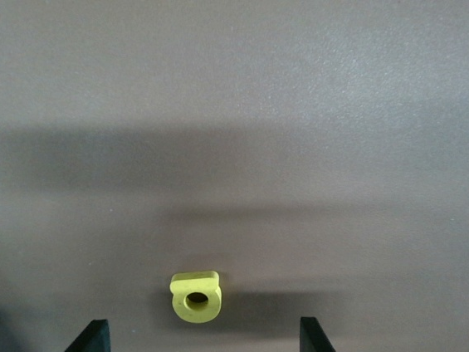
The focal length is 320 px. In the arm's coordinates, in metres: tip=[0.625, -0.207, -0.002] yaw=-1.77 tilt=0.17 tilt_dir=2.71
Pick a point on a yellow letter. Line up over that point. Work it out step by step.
Yellow letter: pixel (196, 297)
Where the gripper would land: (206, 324)
Error right in the image ≈ -0.005 m
Error up in the image ≈ 0.013 m
Image right, in the arm's axes = (cos(yaw), sin(yaw)) = (cos(-1.77), sin(-1.77)) = (-0.198, -0.980)
Image up, in the arm's axes = (-sin(yaw), cos(yaw)) = (0.980, -0.198)
Move = error right × image right + error up × image up = -0.005 × (-0.198, -0.980) + 0.013 × (0.980, -0.198) = (0.014, 0.002) m
New position = tip + move = (0.625, -0.207) + (0.014, 0.002) = (0.639, -0.205) m
Length of the move = √(0.014² + 0.002²) = 0.014 m
Lined up before moving (within 0.02 m)? 0.014 < 0.02, so yes
